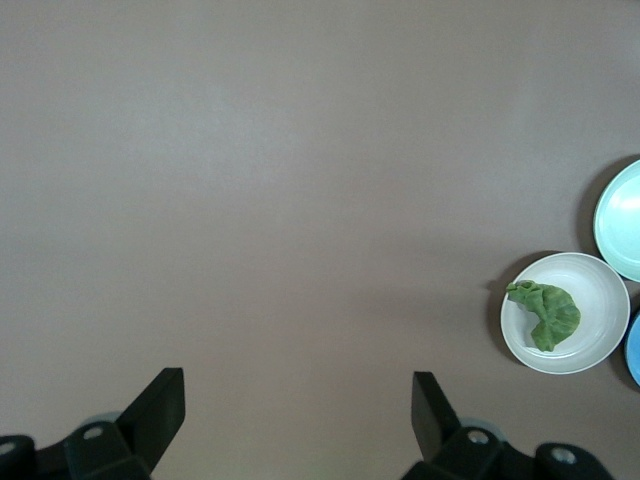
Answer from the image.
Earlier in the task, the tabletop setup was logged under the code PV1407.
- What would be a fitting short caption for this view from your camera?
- Robot gripper near colorful dishes
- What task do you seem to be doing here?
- I seem to be doing a pick-and-place task with a leafy item and some dishes.
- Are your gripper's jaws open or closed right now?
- Open
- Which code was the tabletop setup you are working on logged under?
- PV1407
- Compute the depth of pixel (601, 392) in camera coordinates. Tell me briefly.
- Estimated at 25.3 in.
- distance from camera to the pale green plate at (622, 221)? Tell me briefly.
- Depth: 23.4 in.
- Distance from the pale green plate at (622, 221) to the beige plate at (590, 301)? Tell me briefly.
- Straight line: 5.2 in.
